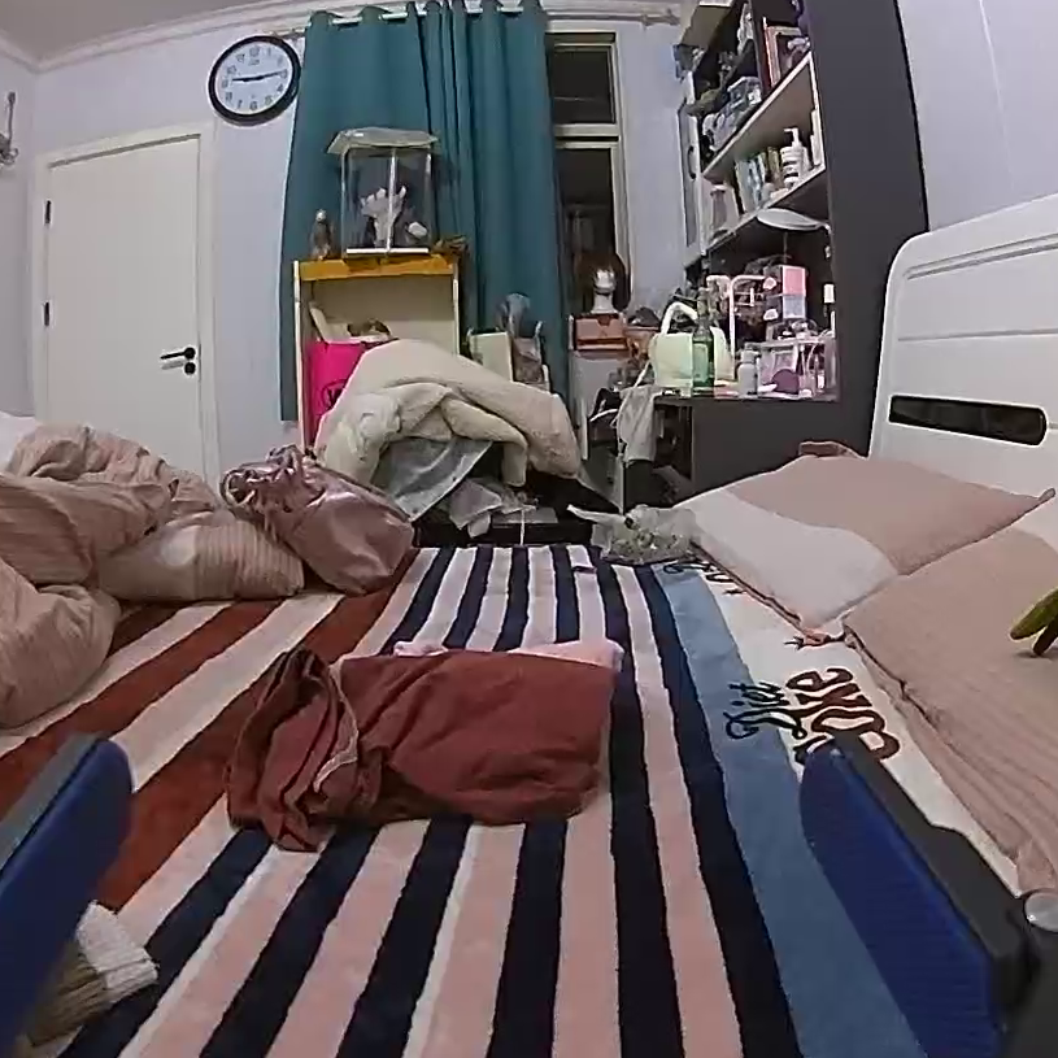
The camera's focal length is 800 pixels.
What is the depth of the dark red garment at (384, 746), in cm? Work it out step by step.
Physical size ~ 30.3 cm
Edges: (233, 749), (606, 744)
Apparent size = sqrt((606 - 233)**2 + (749 - 744)**2) = 373 px
Depth = focal length * physical size / apparent size = 800 * 30.3 / 373 = 65.0 cm
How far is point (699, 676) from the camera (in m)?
0.859
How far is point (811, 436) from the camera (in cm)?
163.6
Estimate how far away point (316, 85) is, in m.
3.017
